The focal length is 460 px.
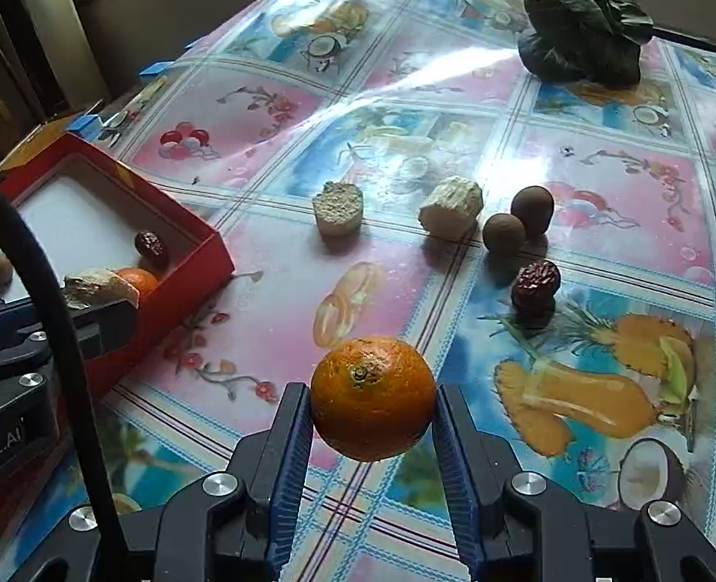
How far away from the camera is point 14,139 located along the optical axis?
130.9cm

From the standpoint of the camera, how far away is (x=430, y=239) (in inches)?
9.40

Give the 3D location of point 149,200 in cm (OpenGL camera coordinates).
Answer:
(-14.0, 6.0, -28.0)

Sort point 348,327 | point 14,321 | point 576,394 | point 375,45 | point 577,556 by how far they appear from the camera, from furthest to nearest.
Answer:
point 375,45, point 348,327, point 576,394, point 14,321, point 577,556

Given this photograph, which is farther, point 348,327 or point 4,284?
point 4,284

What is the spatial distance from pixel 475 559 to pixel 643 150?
0.306 metres

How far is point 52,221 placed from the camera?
0.299m

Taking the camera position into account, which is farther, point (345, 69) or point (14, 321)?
point (345, 69)

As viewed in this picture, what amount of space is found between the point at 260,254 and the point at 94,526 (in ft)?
0.659

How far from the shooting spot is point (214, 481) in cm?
7.9

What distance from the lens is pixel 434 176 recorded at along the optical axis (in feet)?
0.897

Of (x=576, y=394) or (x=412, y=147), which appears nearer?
(x=576, y=394)

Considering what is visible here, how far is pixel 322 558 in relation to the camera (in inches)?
5.67

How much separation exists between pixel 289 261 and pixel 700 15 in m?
1.271

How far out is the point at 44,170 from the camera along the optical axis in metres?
0.337

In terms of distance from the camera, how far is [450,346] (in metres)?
0.196

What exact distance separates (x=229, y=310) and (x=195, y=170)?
159 millimetres

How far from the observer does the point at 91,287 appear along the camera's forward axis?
150mm

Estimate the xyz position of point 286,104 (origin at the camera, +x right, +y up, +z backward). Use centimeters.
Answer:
(-6.1, 15.7, -35.9)

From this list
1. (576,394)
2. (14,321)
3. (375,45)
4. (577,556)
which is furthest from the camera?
(375,45)

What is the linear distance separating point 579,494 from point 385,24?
1.419ft

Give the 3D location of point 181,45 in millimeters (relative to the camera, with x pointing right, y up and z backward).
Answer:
(-687, 948, -1488)

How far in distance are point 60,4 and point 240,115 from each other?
1.767 metres
